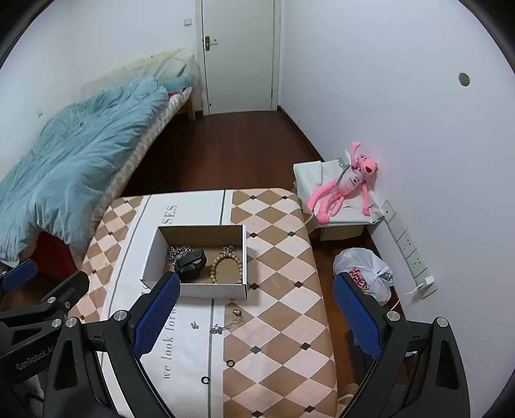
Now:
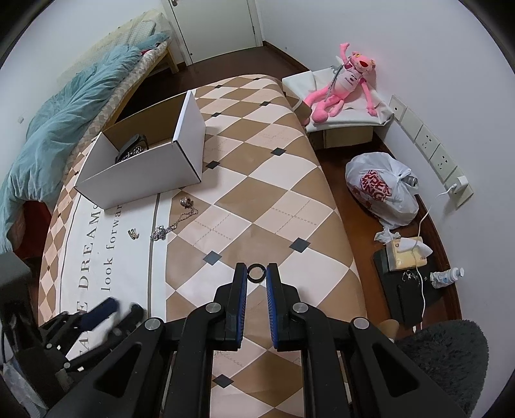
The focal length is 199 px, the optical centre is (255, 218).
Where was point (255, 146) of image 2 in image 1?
[283, 277]
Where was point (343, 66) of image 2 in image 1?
[350, 166]
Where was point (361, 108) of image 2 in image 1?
[357, 207]
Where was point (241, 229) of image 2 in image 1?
[274, 335]
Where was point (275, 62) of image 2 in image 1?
[286, 132]
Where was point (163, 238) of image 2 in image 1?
[220, 333]
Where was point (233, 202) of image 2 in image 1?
[269, 317]
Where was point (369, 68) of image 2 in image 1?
[372, 172]
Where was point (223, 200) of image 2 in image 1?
[262, 315]
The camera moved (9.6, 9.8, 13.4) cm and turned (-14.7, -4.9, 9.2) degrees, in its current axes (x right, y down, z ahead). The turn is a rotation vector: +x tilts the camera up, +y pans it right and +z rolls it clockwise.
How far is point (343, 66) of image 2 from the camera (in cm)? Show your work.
Match in image 1: (350, 166)
Lens distortion: too large to triangulate
Depth ≈ 56.5 cm
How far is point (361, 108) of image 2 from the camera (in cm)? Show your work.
Match in image 1: (357, 207)
Lens distortion: too large to triangulate
Depth ≈ 61.8 cm
